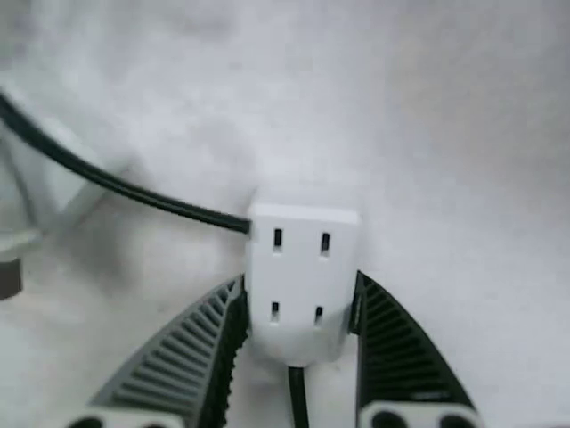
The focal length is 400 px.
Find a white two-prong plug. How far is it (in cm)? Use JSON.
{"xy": [305, 229], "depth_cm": 10.5}
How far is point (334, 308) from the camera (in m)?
0.11
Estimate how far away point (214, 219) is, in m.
0.11
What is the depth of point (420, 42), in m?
0.10
